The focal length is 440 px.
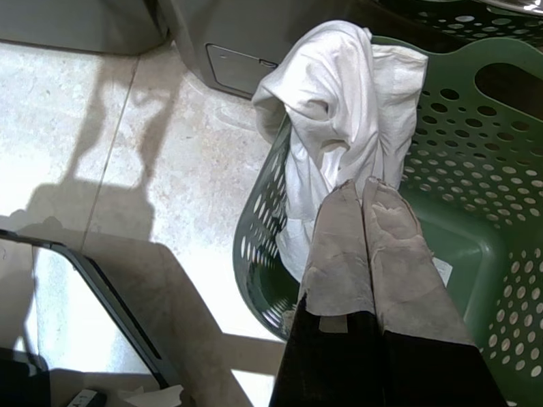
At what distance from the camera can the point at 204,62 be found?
62.3 centimetres

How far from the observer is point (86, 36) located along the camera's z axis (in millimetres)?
673

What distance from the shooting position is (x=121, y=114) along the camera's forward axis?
0.685 m

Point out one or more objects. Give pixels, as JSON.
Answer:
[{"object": "white crumpled garment", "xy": [342, 115]}]

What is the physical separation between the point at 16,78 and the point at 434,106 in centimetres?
60.4

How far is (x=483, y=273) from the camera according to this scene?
627 mm

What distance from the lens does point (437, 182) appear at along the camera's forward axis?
22.94 inches

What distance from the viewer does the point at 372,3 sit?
15.65 inches

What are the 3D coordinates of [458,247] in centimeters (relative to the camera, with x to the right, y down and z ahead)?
(28.1, 6.6, 64.0)

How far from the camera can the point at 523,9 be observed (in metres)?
0.325

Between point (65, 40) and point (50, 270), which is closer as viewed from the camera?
point (50, 270)

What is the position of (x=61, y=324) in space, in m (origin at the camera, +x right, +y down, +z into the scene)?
(-0.188, 0.109, 0.422)

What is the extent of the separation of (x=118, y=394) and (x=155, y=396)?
0.111 ft

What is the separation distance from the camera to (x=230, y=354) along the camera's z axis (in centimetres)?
62.0

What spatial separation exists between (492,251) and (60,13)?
2.246 feet

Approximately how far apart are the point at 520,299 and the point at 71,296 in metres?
0.527

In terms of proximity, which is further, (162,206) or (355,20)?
(162,206)

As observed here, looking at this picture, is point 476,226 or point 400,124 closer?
point 400,124
